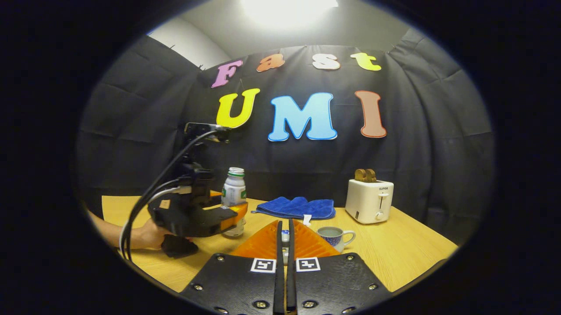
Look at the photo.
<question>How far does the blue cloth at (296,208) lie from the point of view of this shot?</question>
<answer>20.1 in</answer>
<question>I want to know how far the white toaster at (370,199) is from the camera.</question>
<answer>14.6 in</answer>
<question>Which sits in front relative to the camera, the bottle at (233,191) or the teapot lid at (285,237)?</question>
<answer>The teapot lid</answer>
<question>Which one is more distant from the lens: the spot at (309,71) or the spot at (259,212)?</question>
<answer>The spot at (309,71)</answer>
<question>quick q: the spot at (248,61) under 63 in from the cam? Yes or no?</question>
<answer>Yes</answer>
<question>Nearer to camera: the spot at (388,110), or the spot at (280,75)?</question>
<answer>The spot at (388,110)</answer>
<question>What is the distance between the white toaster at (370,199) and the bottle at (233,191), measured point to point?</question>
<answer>16.1 in</answer>
